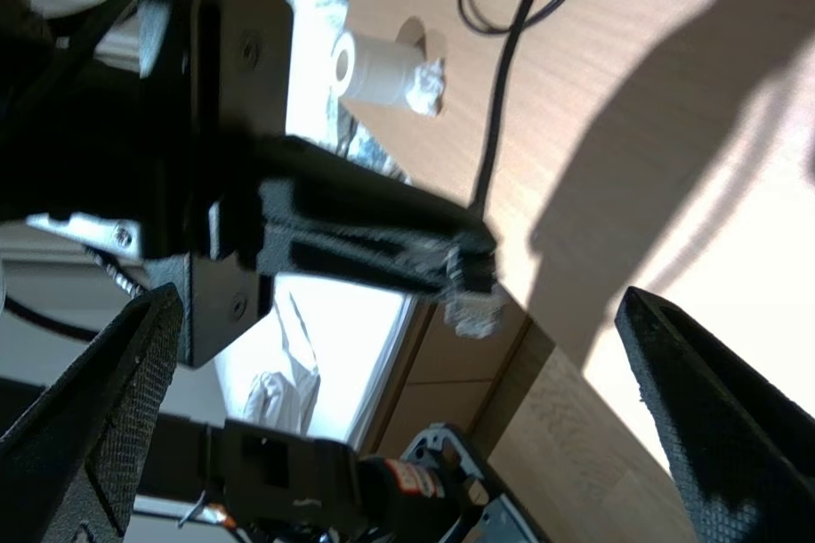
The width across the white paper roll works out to 65 millimetres.
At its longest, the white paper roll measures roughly 92 millimetres.
